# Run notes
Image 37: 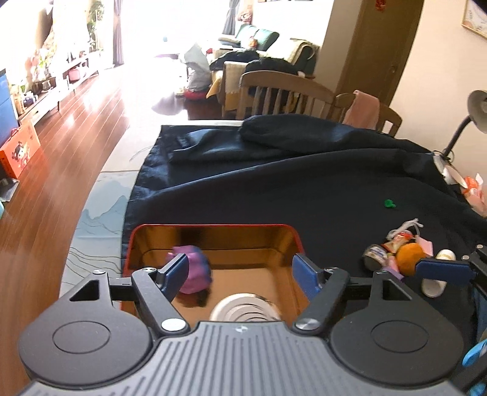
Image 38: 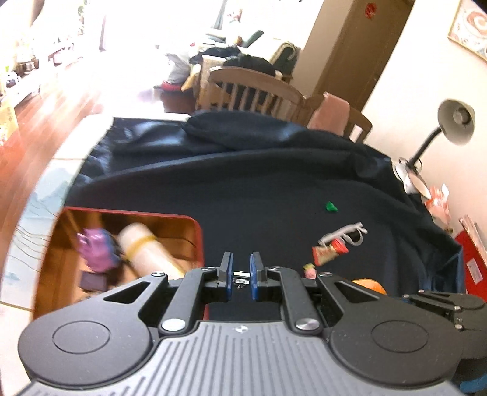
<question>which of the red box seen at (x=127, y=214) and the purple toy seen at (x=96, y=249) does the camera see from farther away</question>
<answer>The red box.</answer>
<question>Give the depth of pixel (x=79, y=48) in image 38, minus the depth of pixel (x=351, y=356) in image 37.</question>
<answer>225.4 centimeters.</answer>
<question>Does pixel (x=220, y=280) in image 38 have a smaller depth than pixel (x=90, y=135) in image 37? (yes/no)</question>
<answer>Yes.</answer>
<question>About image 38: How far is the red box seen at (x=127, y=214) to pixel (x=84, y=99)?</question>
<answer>Roughly 253.8 centimeters.</answer>
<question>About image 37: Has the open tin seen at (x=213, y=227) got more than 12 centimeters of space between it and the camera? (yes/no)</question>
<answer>Yes.</answer>
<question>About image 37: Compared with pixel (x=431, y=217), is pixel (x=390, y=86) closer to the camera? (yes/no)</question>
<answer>No.</answer>
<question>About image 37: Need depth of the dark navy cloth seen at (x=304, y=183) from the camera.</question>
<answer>Roughly 38.8 centimeters.</answer>
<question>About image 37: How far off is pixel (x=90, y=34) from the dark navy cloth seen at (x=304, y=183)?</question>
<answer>Roughly 427.5 centimeters.</answer>
